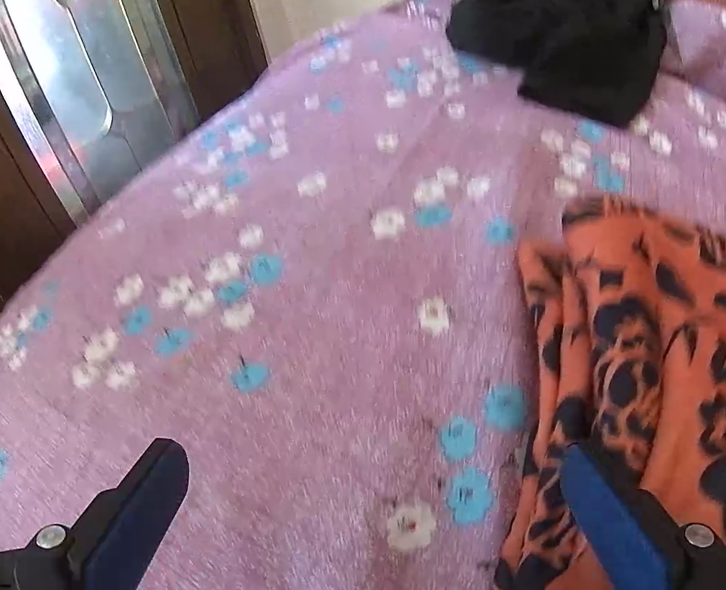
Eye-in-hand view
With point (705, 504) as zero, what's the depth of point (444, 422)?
3.9 inches, approximately.

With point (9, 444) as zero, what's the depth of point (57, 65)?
13.5 inches, approximately.

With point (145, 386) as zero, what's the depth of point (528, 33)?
6.3 inches, approximately.

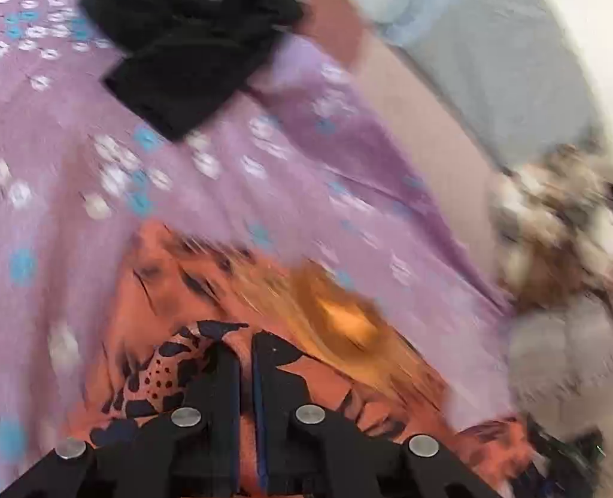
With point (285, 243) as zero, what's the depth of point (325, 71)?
3.5 inches, approximately.

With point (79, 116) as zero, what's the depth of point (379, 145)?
11.2 inches, approximately.

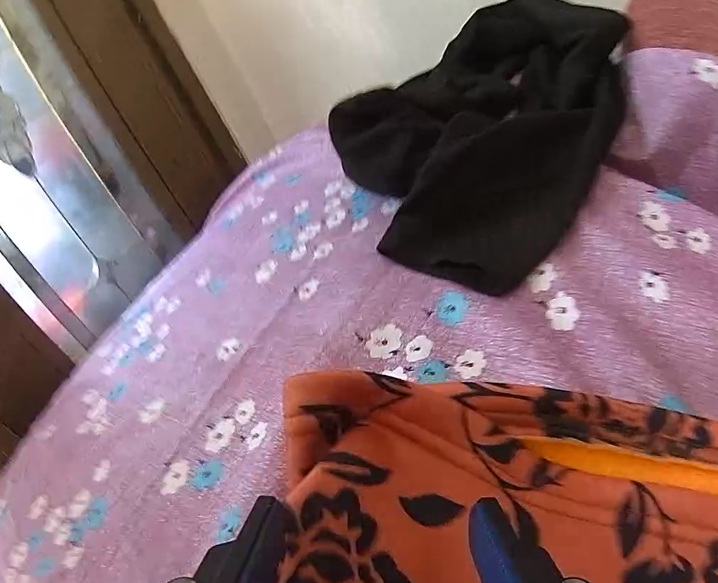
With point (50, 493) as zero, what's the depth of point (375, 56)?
18.3 inches, approximately.

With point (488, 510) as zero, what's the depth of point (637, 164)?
7.7 inches, approximately.

